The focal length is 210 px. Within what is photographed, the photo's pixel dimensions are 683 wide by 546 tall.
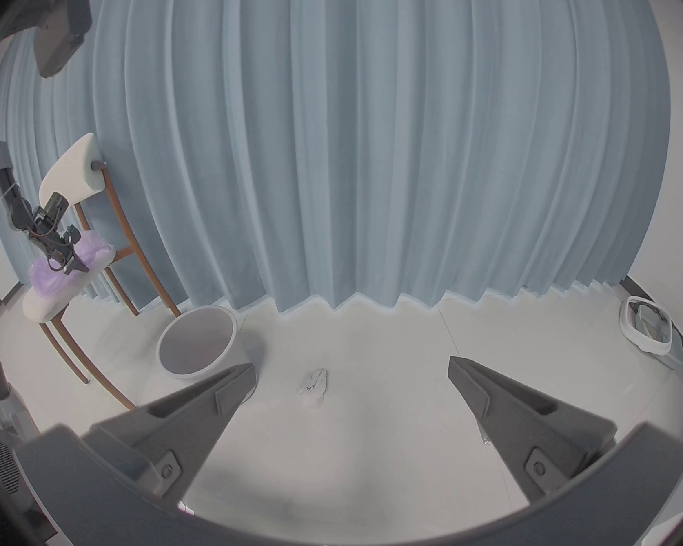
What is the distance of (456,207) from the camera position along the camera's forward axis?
0.532 m

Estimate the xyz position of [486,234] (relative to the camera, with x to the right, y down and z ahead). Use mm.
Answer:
(470, -122, 587)

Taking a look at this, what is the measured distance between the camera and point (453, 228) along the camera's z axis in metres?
0.569

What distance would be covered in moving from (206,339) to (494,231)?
38.33 inches

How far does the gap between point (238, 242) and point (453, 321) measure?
826mm

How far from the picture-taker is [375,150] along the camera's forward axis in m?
0.501

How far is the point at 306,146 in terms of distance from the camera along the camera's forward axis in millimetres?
515

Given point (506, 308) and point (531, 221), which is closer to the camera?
point (531, 221)

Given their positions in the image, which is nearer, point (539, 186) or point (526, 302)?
point (539, 186)

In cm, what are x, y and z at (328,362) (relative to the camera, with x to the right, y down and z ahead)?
(-4.4, 28.8, 65.1)

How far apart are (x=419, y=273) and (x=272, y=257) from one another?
1.648 ft

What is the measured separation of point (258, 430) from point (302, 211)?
64.8 cm

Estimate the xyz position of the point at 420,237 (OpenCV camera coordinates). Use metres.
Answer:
(0.247, -0.112, 0.632)

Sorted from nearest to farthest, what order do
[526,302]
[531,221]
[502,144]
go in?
1. [502,144]
2. [531,221]
3. [526,302]

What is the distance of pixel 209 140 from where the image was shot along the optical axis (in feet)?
1.591

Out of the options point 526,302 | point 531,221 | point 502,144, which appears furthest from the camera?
point 526,302

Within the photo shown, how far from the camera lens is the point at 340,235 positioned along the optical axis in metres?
0.640

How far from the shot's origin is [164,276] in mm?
748

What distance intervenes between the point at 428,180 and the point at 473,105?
0.233 metres

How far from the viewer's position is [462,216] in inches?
21.98

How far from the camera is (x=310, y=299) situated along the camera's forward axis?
0.885 metres

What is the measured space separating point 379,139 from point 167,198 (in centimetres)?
68.5

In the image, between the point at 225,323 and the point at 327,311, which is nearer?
the point at 225,323
